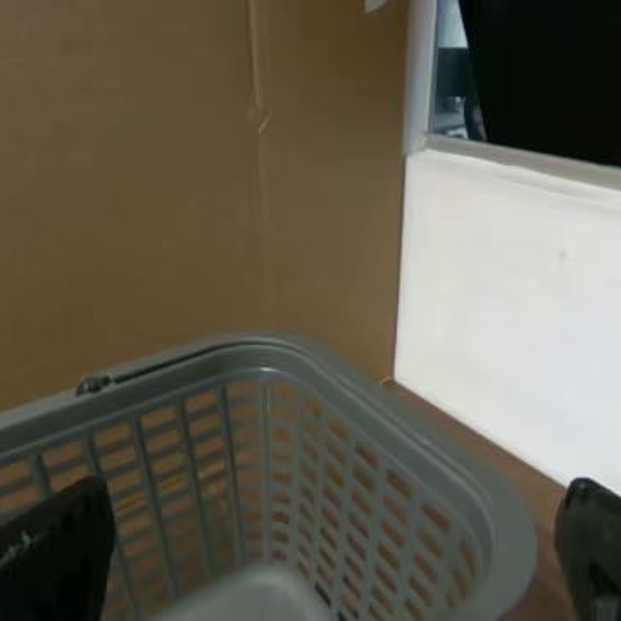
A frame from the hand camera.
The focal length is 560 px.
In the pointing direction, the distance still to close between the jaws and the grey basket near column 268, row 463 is 0.314 m.
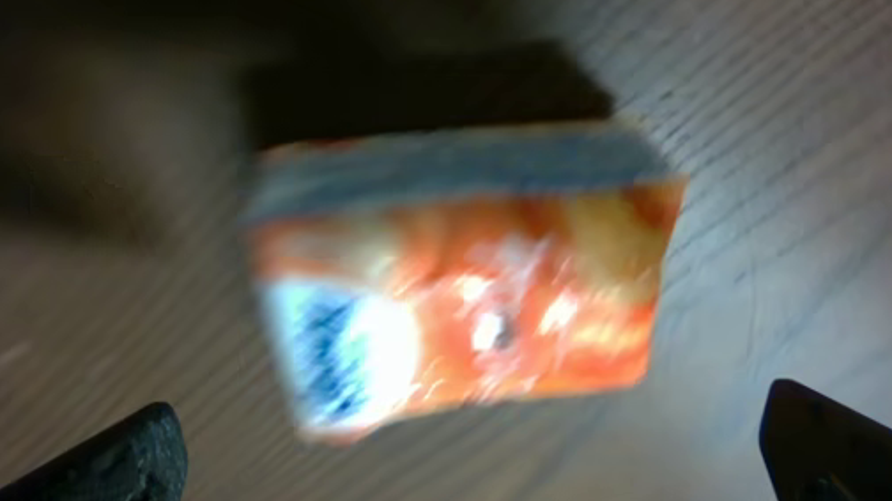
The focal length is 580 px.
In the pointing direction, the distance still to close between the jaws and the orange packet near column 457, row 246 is 0.011 m.
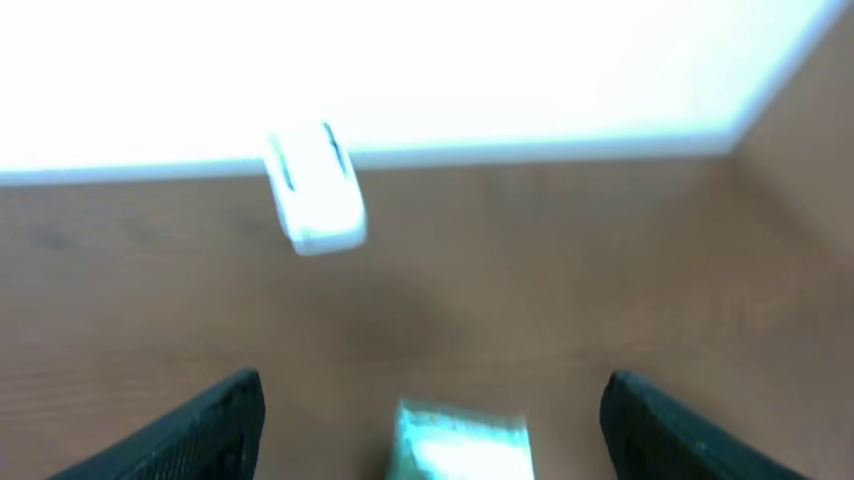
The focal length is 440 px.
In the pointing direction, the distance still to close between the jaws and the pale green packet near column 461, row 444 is 0.184 m.
